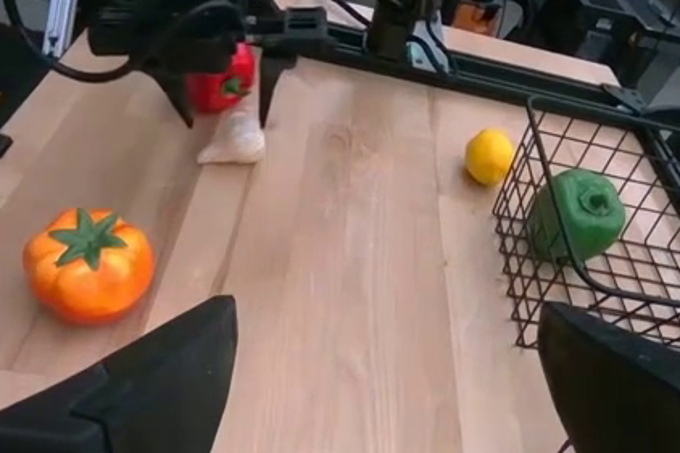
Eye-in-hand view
1. Hey, can you tell me if the lemon is narrower than 1.6 inches?
(A) Yes
(B) No
B
2. Could you work out how the green pepper located at (579, 189) must move to reach the whitish bulb located at (239, 141), in terms of the camera's left/right, up/down and forward/back?
(A) left: 12.3 inches, down: 1.9 inches, forward: 1.1 inches
(B) left: 12.3 inches, up: 1.9 inches, forward: 1.1 inches
(C) right: 12.3 inches, down: 1.9 inches, forward: 1.1 inches
(D) right: 12.3 inches, up: 1.9 inches, forward: 1.1 inches
B
3. Which side of the image would the whitish bulb move toward on its way to the lemon, the left or the right?
(A) right
(B) left
A
